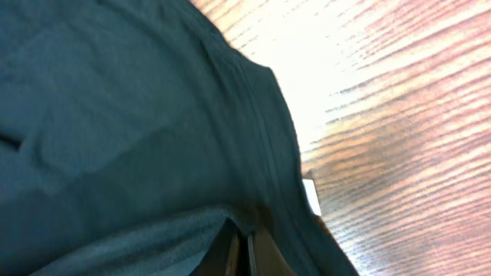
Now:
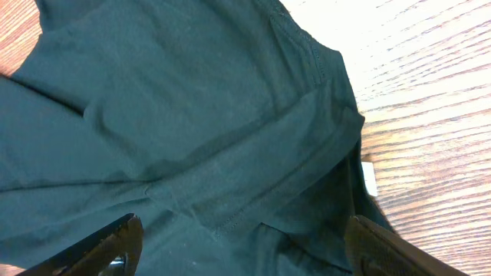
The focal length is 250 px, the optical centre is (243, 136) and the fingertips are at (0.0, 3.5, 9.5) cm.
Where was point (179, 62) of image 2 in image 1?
[117, 88]
